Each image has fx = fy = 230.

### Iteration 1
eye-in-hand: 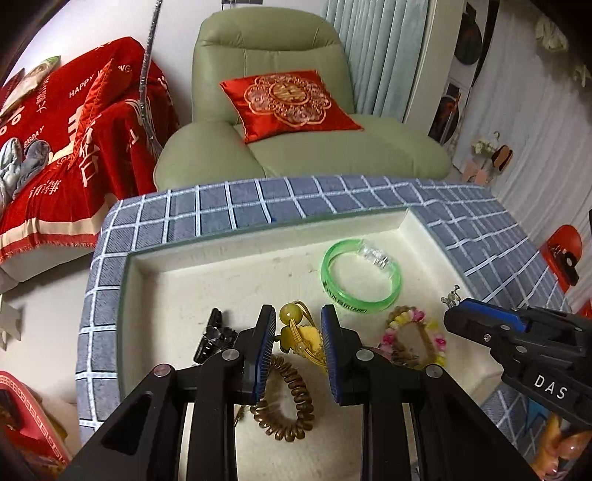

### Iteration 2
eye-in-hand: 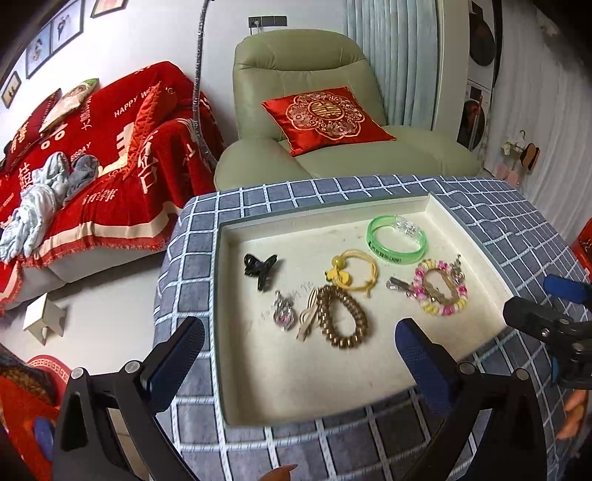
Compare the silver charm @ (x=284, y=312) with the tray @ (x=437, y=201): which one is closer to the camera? silver charm
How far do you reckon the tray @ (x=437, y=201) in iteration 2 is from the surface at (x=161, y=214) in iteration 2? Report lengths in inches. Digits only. 30.0
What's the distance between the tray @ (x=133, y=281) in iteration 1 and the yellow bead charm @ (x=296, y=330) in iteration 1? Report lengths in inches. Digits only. 5.5
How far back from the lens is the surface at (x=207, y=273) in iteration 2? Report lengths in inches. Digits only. 9.5
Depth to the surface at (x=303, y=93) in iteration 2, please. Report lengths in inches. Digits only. 32.7
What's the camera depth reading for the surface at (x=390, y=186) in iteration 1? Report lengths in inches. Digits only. 12.6
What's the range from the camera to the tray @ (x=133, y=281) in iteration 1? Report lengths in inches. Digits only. 6.0
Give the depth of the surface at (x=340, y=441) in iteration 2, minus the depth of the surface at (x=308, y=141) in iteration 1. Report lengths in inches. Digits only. -19.0
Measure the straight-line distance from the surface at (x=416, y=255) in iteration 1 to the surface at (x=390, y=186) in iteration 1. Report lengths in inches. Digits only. 5.4
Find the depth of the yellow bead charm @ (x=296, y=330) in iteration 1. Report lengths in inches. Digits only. 4.9
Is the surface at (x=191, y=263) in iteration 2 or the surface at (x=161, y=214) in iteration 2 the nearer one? surface at (x=191, y=263) in iteration 2
